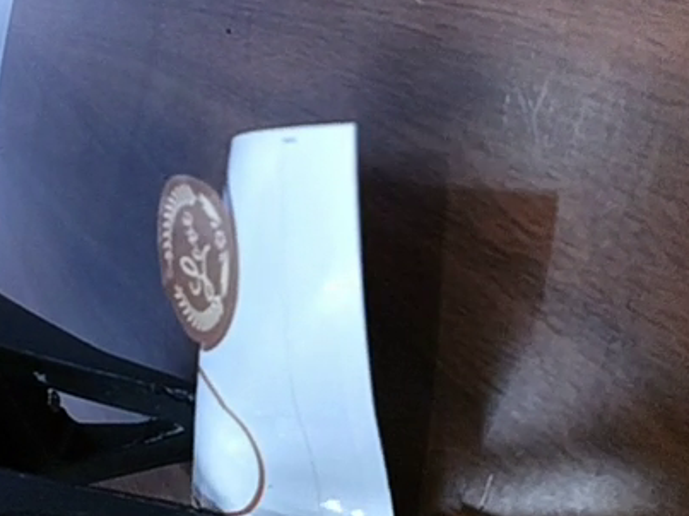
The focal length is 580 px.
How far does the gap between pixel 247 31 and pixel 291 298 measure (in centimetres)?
7.8

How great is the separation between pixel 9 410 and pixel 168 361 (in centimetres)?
4.9

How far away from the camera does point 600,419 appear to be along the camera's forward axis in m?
0.073

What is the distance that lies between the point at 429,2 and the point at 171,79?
0.094 m

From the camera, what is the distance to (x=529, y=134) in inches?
3.20

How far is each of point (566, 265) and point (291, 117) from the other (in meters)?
0.067

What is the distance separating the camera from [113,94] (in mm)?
193

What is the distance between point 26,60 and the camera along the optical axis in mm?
305

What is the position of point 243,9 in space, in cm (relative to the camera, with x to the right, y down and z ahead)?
(-2.4, -6.2, 13.3)

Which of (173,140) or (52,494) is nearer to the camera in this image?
(52,494)

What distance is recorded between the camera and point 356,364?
0.083 metres

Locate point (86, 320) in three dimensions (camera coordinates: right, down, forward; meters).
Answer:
(-0.102, 0.025, 0.213)

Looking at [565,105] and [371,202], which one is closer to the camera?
[565,105]

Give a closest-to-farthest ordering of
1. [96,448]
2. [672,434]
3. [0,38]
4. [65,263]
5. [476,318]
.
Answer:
[672,434] → [476,318] → [96,448] → [65,263] → [0,38]

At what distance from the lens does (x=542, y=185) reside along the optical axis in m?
0.080

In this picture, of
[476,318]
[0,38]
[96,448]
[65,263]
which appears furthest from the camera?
[0,38]

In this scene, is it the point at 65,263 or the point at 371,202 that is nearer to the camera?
the point at 371,202

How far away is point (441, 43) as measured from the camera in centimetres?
9.2

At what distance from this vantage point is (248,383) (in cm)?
9.3

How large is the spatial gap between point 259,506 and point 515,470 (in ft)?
0.154

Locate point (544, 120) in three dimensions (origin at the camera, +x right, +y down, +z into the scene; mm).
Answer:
(29, -20, 79)

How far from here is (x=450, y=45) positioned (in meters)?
0.091

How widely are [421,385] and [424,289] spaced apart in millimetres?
16
